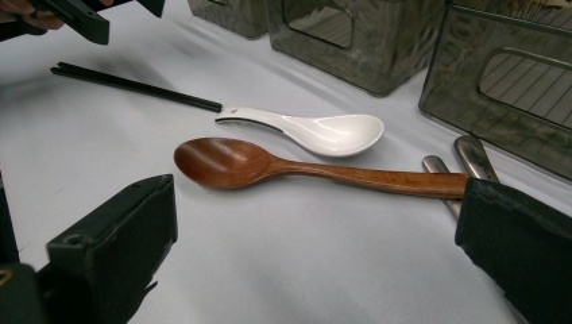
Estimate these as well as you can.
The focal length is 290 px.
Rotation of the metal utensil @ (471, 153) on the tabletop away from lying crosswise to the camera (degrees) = 89
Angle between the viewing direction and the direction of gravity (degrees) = 43
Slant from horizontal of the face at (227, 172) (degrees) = 19
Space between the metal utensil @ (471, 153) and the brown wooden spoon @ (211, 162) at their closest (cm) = 1.0
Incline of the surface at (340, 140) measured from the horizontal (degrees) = 11
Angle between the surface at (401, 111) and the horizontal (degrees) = 0
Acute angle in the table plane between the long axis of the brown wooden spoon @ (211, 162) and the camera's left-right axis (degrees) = 7
